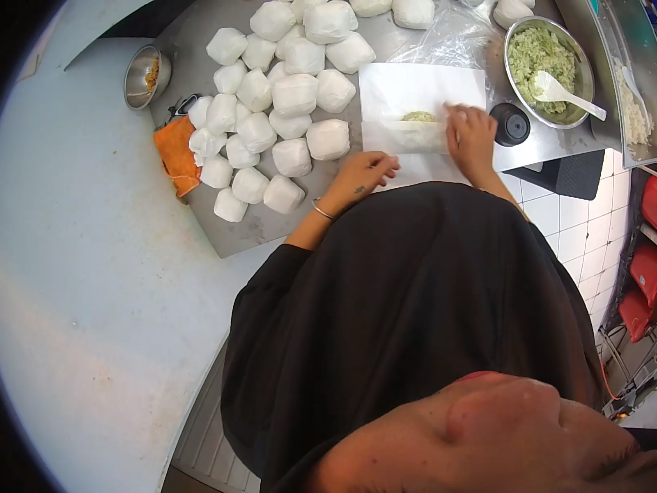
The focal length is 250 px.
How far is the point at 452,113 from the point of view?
0.348m

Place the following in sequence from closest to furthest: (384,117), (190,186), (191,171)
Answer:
(384,117), (191,171), (190,186)

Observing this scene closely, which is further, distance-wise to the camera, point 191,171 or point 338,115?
point 191,171

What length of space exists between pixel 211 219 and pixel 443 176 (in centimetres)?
59.4

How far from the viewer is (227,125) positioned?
432 mm

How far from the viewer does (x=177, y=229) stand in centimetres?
57.9

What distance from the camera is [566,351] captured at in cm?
12.0

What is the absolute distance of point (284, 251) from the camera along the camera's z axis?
1.304 feet

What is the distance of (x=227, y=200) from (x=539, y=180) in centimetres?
114.1

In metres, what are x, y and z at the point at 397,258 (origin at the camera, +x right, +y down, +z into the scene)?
(0.056, 0.010, 0.197)

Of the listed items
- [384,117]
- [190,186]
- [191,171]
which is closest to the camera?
[384,117]

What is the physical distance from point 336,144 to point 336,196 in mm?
128

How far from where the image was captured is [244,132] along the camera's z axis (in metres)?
0.433

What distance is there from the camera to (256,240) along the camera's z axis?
0.634 m

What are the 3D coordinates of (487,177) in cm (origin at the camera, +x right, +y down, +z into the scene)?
(26.4, -11.9, 35.1)

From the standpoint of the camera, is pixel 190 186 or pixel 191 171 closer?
pixel 191 171

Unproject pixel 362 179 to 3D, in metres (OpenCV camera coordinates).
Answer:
(0.050, -0.102, 0.369)

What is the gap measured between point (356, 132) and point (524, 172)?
817mm

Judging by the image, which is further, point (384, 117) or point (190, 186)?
point (190, 186)

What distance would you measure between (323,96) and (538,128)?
46.2 centimetres

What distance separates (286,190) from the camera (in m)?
0.510

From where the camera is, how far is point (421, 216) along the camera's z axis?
8.67 inches

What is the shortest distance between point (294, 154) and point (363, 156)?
0.150 m
